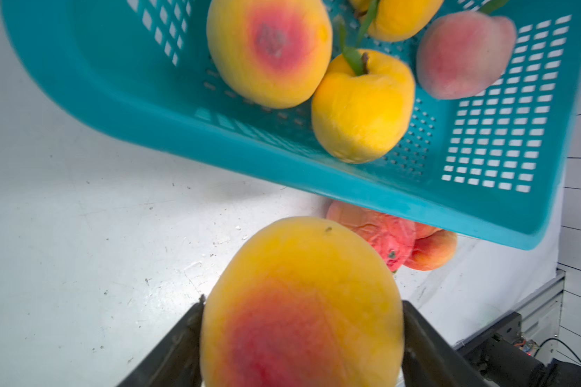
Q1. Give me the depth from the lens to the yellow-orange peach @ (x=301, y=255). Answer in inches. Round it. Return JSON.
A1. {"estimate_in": 3}

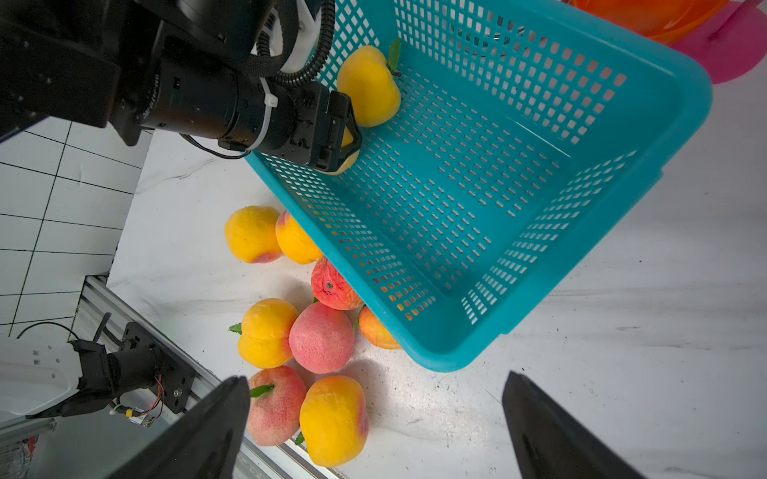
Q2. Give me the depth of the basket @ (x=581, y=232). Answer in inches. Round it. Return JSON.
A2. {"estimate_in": 7}

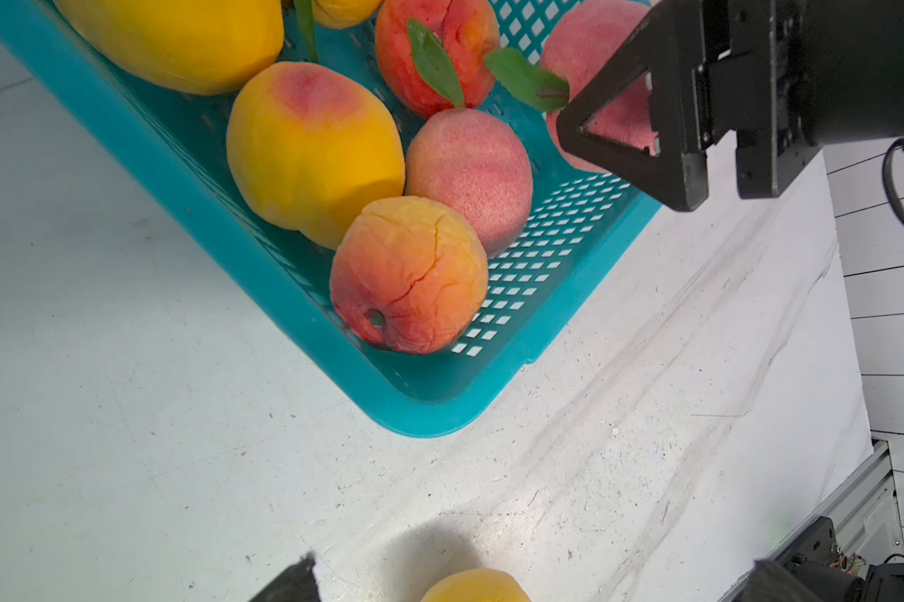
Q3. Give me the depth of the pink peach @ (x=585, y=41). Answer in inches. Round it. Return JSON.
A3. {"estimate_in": 8}

